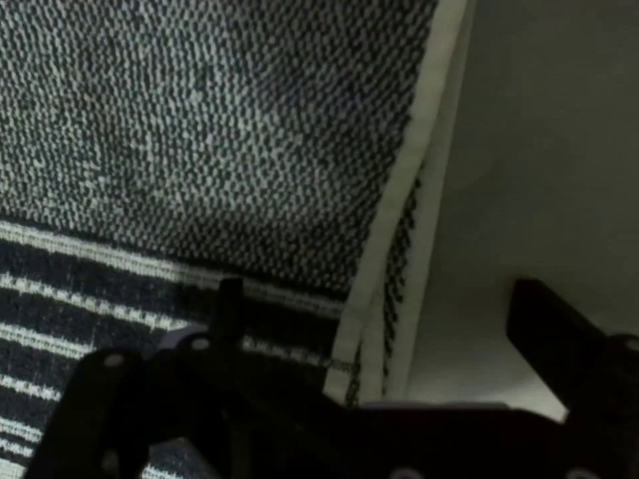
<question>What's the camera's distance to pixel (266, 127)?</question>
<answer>roughly 0.158 m</answer>
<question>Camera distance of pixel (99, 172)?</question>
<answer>roughly 0.167 m</answer>
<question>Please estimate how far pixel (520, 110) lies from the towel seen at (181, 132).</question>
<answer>roughly 0.111 m</answer>
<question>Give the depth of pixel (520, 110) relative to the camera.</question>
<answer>roughly 0.162 m</answer>
